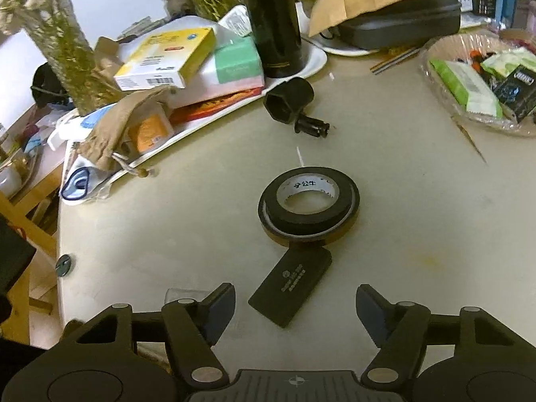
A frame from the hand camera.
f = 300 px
How wide does the hand have to open to take the tape roll at 285,225? I need it in inches. Format: JSON
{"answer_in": 3.4}

